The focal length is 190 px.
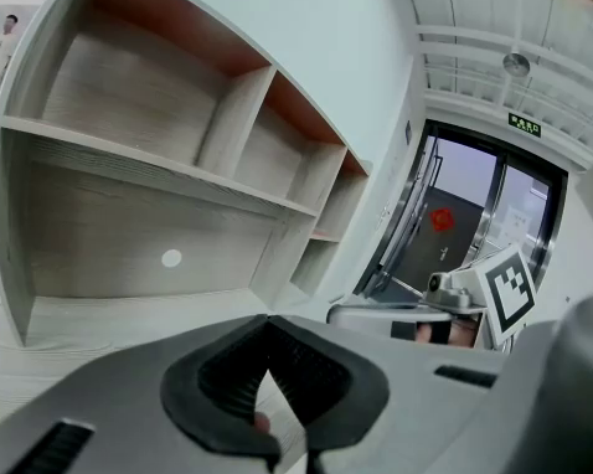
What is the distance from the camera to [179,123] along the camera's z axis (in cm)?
27.5

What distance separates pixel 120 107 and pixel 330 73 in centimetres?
61.0

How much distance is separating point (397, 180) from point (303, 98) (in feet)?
6.313

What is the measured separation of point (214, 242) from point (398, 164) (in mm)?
1841

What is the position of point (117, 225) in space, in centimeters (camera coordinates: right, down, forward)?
(-33.9, -1.9, 26.0)

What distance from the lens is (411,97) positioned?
4.074 ft

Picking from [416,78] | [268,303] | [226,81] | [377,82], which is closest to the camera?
[226,81]

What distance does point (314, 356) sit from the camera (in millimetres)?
70

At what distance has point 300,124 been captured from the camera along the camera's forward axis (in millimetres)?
456

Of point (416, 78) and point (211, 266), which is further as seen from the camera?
point (416, 78)

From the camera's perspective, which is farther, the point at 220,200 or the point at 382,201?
the point at 382,201

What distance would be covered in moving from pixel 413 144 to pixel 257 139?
7.166 ft

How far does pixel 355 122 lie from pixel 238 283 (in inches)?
31.84

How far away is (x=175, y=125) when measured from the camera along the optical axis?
27.1cm

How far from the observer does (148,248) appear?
1.085ft

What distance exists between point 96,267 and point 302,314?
0.618 metres

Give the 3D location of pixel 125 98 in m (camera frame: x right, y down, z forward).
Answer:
(-0.272, -0.229, 0.182)

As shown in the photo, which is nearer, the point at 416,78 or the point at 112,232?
the point at 112,232

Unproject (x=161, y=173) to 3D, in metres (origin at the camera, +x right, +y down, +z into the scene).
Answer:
(-0.243, -0.117, 0.276)

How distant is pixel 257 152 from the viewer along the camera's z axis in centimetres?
43.9

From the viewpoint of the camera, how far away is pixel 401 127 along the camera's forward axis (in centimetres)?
130.1

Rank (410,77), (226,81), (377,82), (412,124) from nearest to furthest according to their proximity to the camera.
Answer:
(226,81) → (377,82) → (410,77) → (412,124)

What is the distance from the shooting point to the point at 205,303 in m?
0.468
